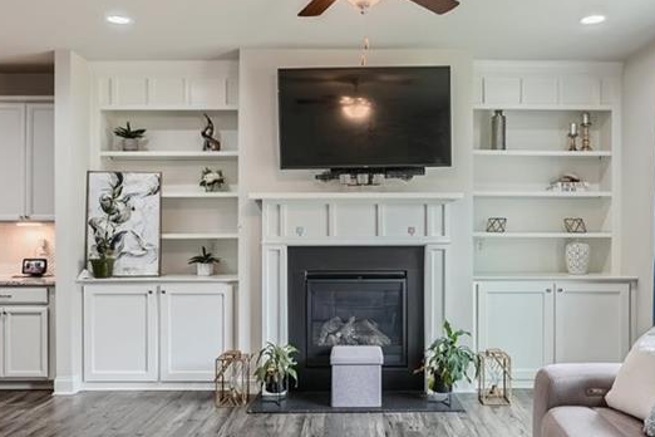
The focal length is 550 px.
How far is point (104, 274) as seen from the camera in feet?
14.7

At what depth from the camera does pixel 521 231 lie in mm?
4788

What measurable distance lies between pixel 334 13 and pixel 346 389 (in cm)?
259

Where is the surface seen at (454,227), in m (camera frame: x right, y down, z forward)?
(1.02, 0.08, 4.31)

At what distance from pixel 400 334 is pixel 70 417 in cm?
245

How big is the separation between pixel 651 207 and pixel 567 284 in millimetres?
840

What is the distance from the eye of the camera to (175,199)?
4.84 meters

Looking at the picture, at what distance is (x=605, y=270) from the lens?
4.63m

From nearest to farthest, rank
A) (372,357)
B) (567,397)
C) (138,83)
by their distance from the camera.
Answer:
(567,397) < (372,357) < (138,83)

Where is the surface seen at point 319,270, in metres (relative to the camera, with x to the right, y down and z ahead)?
(-0.06, 0.42, 4.31)

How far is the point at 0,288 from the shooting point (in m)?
4.51

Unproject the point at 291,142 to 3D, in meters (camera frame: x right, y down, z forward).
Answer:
(-0.26, -0.57, 4.22)

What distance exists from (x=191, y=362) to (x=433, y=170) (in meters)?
2.50

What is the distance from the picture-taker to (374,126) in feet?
13.7

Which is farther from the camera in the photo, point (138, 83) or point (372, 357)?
point (138, 83)

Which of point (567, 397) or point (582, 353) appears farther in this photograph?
point (582, 353)

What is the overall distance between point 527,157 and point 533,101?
0.48m

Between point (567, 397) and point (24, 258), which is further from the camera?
point (24, 258)

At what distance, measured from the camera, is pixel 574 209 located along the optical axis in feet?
15.6

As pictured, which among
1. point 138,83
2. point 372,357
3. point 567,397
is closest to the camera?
point 567,397

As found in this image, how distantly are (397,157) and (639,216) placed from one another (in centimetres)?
198

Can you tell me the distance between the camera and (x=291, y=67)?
4404 millimetres

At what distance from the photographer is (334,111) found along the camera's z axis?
419cm
